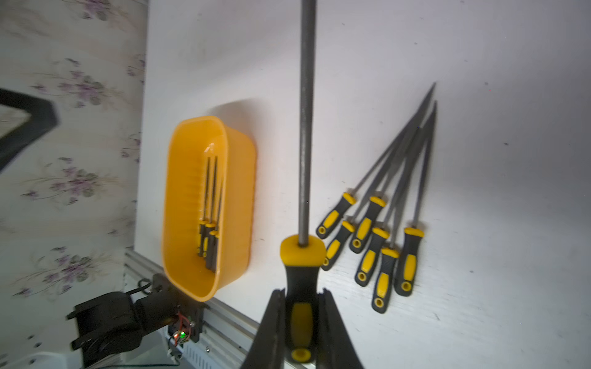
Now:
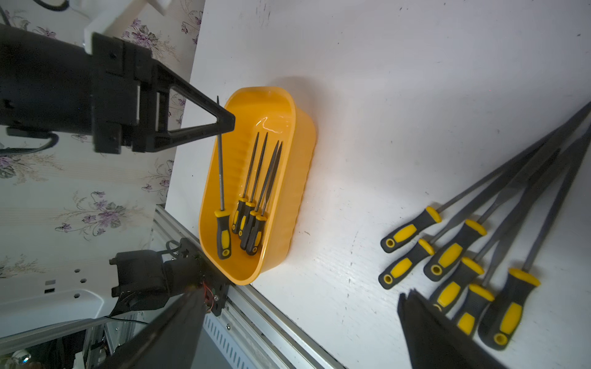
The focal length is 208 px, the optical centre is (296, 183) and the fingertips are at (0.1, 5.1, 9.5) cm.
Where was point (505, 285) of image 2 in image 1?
[404, 242]
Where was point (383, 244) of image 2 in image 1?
[317, 232]
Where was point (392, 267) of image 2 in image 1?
[327, 251]
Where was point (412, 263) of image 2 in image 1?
[341, 243]
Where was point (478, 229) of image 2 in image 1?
[379, 202]
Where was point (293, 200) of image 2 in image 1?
[243, 212]
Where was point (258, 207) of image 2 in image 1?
[217, 226]
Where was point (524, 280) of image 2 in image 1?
[414, 235]
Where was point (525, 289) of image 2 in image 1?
[415, 241]
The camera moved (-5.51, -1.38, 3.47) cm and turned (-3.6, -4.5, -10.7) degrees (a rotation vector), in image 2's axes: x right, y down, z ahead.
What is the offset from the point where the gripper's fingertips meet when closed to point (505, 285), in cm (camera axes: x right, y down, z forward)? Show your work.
In image 1: (404, 242)
Lens distortion: small
With the camera's turn undone = (404, 242) rotated by (3.6, 4.5, 10.7) degrees = (411, 251)
Parallax in x = 411 − 505 = -94 px
Pixels from centre = 411 − 296 = 115 px
Depth = (focal length × move right − pixels from centre × move ahead) ÷ parallax = (208 × (-5.51) − 115 × 3.47) ÷ (-94) = (-1146.08 − 399.05) ÷ (-94) = -1545.13 ÷ (-94) = 16.4 cm
Right of the camera ≈ 16.6 cm
Down from the camera ≈ 7.7 cm
Offset = (right, down, depth) − fingertips = (16.6, 7.7, 16.4) − (0.1, 5.1, 9.5) = (16.5, 2.6, 6.9) cm
Is that point where the fingertips would close? no
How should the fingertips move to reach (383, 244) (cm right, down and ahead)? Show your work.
In image 1: (317, 232)
Lens distortion: small
With the camera's turn undone = (317, 232) rotated by (3.6, 4.5, 10.7) degrees = (325, 223)
Parallax in x = 325 − 383 = -58 px
Pixels from centre = 325 − 296 = 29 px
Depth = (focal length × move right − pixels from centre × move ahead) ÷ parallax = (208 × (-5.51) − 29 × 3.47) ÷ (-58) = (-1146.08 − 100.63) ÷ (-58) = -1246.71 ÷ (-58) = 21.5 cm
Right of the camera ≈ 9.0 cm
Down from the camera ≈ 5.9 cm
Offset = (right, down, depth) − fingertips = (9.0, 5.9, 21.5) − (0.1, 5.1, 9.5) = (8.9, 0.8, 12.0) cm
Is that point where the fingertips would close? no
